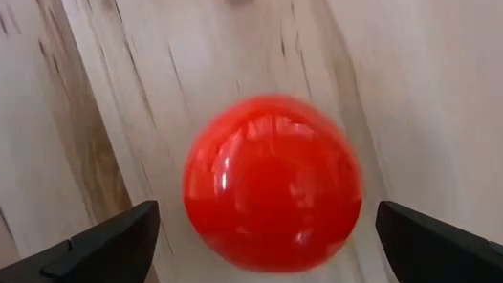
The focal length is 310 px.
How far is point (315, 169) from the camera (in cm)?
8.5
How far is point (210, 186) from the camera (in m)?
0.09
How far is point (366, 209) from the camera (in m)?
0.13
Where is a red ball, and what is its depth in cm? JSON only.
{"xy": [273, 189], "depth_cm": 8.4}
